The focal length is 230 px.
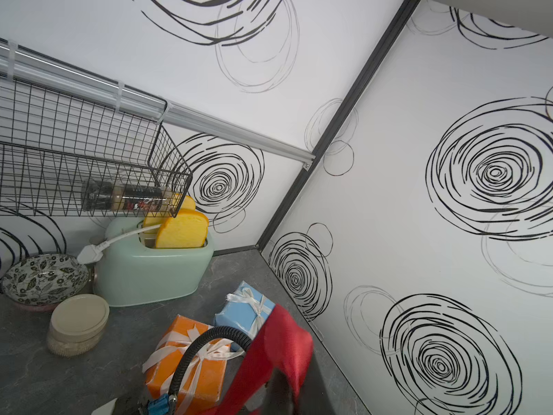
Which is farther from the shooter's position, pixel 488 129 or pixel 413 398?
pixel 413 398

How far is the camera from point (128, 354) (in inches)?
19.58

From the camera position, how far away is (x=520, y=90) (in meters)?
0.489

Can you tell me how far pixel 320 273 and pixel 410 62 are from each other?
688mm

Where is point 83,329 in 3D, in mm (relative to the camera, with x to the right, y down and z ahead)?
(-336, 200, 432)

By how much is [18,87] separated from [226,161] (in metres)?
0.379

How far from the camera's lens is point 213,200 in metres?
0.720

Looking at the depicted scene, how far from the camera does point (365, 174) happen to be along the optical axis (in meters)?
0.727

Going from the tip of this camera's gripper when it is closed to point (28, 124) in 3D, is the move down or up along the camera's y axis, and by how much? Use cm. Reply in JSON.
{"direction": "up", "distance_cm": 16.7}

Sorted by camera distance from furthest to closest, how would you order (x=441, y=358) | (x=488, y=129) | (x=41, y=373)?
(x=441, y=358), (x=488, y=129), (x=41, y=373)

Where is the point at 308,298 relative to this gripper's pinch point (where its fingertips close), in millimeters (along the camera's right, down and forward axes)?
(117, 270, 771)

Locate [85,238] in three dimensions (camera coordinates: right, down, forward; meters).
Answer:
(-0.436, 0.067, 0.569)

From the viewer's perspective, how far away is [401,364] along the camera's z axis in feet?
2.107

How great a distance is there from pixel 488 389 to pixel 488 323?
0.148m

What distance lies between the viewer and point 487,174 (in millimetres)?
523

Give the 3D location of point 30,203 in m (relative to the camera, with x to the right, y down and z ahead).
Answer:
(-0.452, -0.006, 0.466)

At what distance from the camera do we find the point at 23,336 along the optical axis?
1.470 ft

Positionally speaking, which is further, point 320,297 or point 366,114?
point 320,297

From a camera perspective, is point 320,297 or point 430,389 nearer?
point 430,389

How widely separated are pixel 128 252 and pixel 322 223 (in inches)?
22.67

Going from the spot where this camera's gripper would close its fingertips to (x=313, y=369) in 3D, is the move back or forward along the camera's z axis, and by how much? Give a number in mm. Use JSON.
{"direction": "back", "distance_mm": 24}

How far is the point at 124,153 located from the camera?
0.484 m

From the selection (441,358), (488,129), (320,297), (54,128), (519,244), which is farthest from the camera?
(320,297)

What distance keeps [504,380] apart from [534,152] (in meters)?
0.494

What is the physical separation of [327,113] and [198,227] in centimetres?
52.5

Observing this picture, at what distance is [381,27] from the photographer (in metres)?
0.653

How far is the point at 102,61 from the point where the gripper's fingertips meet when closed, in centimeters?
47.9
